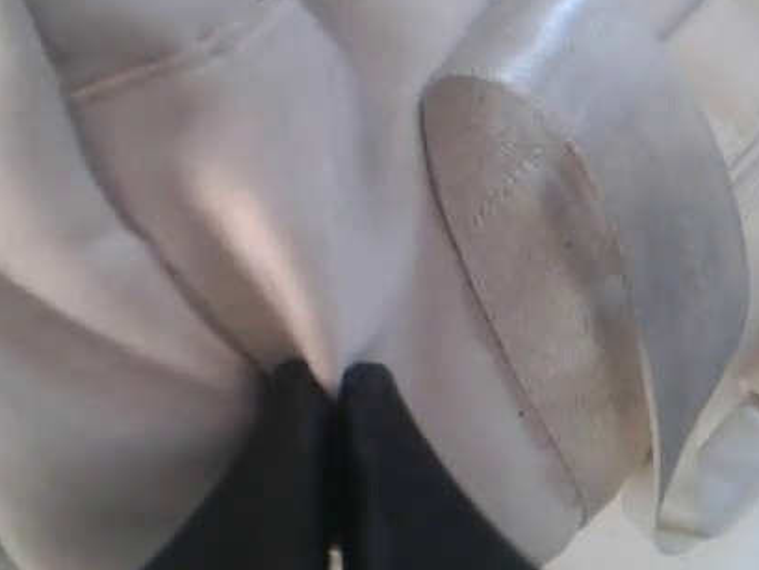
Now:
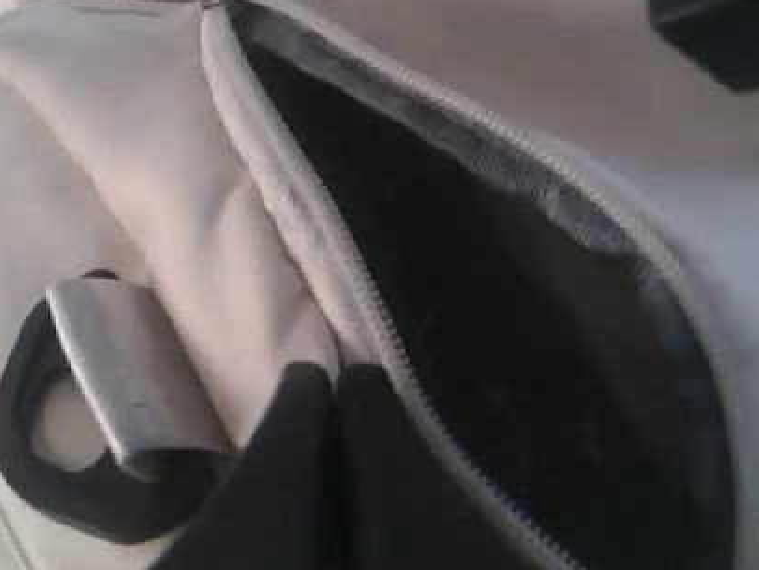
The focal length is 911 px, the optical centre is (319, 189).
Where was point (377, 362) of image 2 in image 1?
moved
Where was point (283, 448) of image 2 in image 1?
on the gripper
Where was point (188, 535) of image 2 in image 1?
on the gripper
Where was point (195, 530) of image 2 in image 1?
on the gripper
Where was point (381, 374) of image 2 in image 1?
on the gripper
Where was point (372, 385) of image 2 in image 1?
on the gripper
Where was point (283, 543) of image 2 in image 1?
on the gripper
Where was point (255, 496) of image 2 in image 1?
on the gripper
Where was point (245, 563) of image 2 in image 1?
on the gripper
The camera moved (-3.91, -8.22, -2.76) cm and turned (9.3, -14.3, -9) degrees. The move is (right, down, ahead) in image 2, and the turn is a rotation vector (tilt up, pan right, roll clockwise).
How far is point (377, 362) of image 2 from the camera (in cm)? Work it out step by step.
Match in image 1: it moved, so can't triangulate
Depth by eye ≈ 11.3 cm
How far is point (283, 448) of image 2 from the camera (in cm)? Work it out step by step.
Match in image 1: it moves with the camera, so can't triangulate
Depth by eye ≈ 9.3 cm
